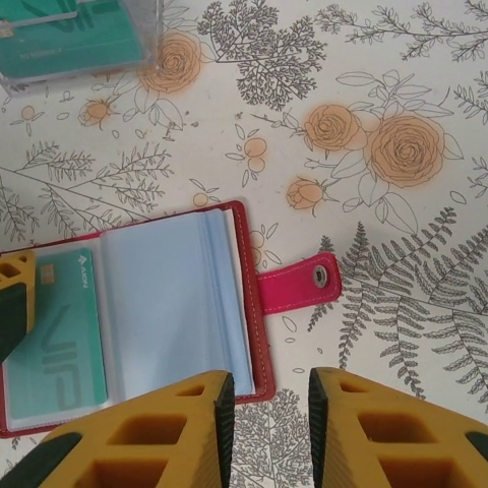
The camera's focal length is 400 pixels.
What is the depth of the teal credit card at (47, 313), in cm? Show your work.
Actual span ≈ 8.5 cm
Edge pixels: (41, 257), (58, 411)
Span in the image = √((58 − 41)² + (411 − 257)²) = 155 px
Depth = focal length × actual span ÷ span in the image = 400 × 8.5 ÷ 155 = 21.9 cm
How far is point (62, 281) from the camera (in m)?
0.224
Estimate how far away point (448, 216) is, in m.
0.201
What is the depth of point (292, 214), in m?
0.215
